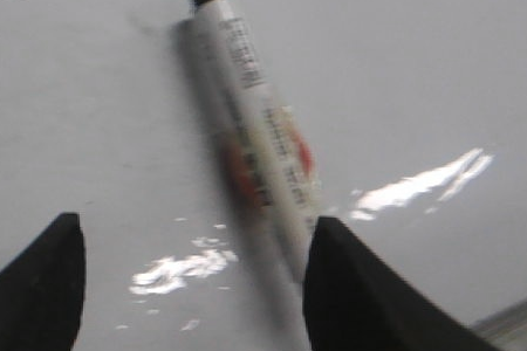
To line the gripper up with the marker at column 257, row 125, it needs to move 2.1 centimeters to the right.
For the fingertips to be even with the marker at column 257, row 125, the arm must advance 8.2 centimeters.
